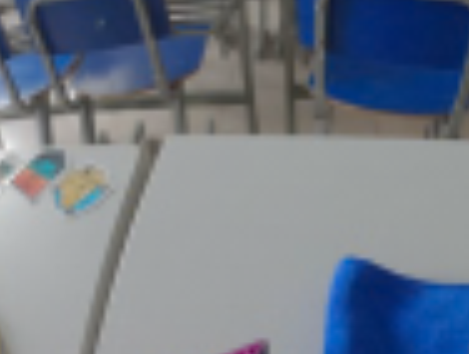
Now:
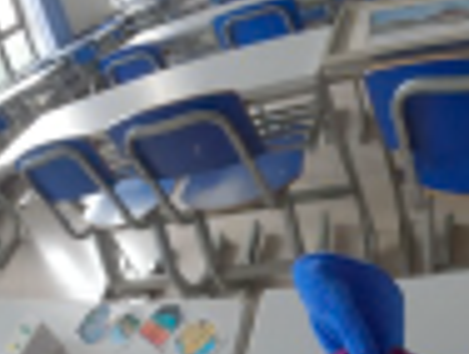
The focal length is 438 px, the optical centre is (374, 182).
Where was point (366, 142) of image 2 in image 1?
[264, 59]
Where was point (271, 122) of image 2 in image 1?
[176, 13]
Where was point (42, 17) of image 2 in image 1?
out of view
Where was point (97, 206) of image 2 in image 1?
out of view
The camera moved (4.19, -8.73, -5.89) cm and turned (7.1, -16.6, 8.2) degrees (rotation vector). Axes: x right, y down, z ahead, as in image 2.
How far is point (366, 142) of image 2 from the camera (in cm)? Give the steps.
Match in image 1: (264, 59)
Lens distortion: too large to triangulate
Depth by eye ≈ 221.0 cm
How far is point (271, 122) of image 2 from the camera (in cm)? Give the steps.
Match in image 1: (176, 13)
Lens distortion: too large to triangulate
Depth by eye ≈ 132.4 cm
